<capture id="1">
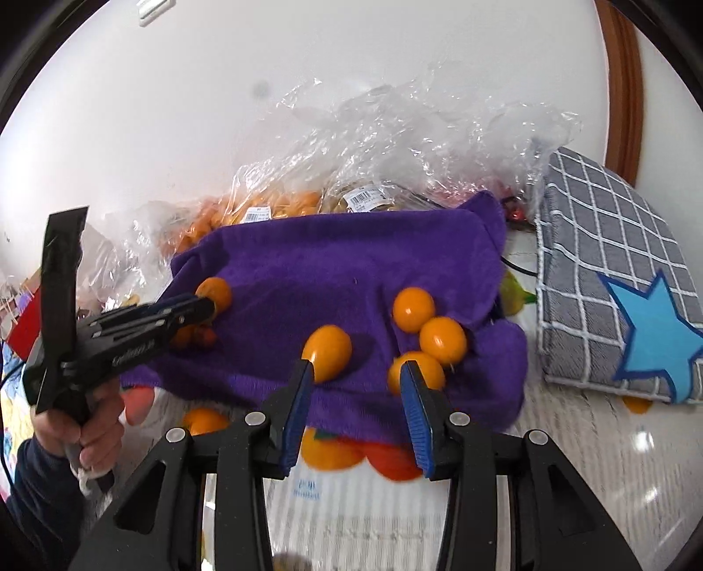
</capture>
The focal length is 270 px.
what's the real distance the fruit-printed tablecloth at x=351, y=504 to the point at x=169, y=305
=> roughly 21.0cm
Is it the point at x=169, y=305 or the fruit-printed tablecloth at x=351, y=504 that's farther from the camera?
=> the point at x=169, y=305
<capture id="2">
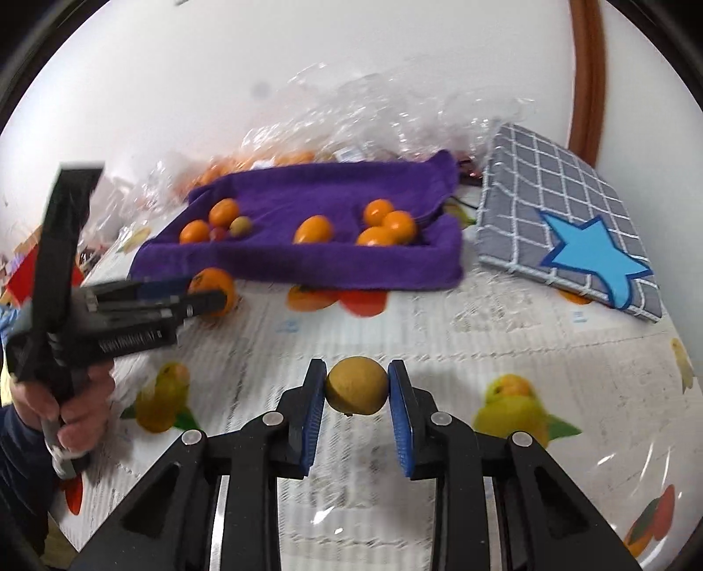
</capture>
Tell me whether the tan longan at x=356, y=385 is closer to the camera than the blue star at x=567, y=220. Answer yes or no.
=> yes
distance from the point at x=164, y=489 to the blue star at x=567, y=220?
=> roughly 38.9cm
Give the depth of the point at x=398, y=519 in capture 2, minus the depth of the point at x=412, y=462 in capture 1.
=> -3.6cm
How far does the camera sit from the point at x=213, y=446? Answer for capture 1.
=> roughly 6.6cm
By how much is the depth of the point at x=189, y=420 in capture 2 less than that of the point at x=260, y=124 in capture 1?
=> 17.6cm
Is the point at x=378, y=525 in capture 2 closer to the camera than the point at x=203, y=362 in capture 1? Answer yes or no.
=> yes
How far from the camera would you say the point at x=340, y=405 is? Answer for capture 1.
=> roughly 14.1cm
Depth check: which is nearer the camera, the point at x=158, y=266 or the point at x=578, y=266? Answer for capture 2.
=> the point at x=578, y=266
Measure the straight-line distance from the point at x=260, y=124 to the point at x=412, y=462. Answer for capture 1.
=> roughly 44.1cm
